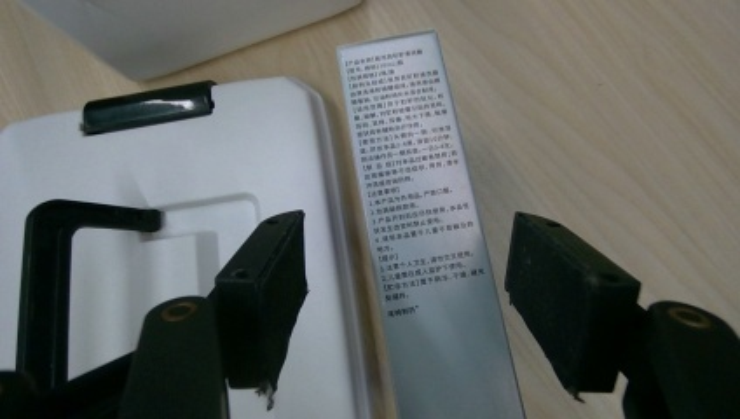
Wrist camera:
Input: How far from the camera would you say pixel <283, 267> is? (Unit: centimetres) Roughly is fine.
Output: 8
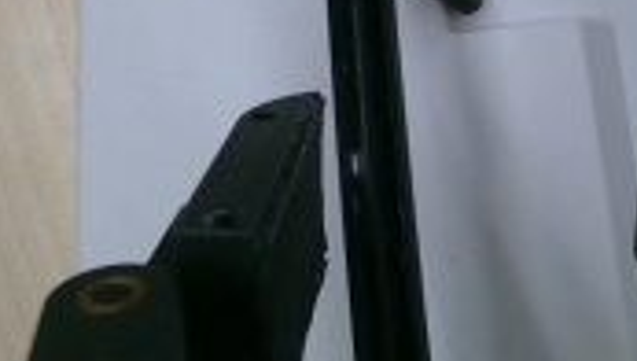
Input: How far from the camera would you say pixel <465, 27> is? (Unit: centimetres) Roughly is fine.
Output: 17
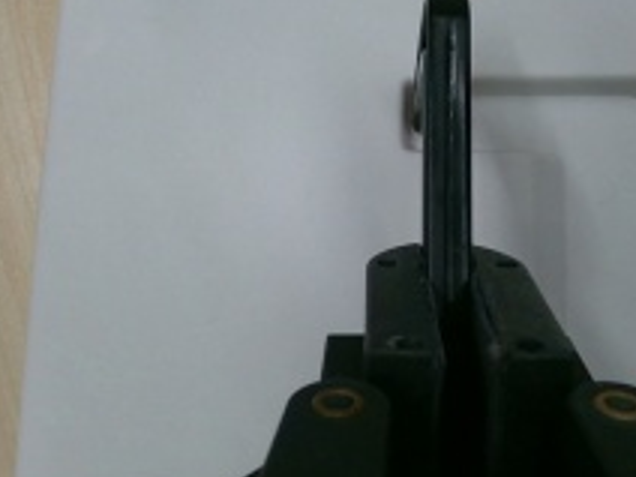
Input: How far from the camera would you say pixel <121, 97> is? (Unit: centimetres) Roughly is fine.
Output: 15
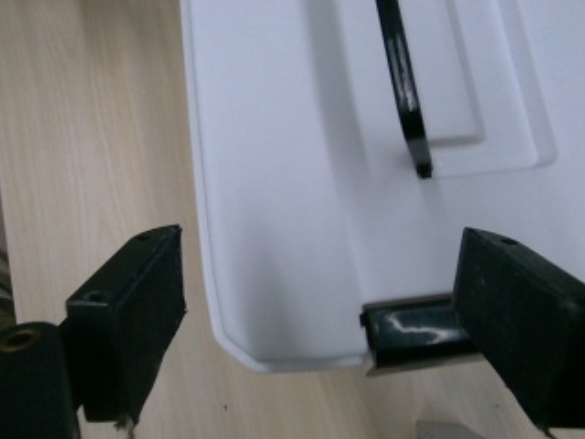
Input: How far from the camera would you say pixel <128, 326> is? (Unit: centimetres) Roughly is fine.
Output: 7
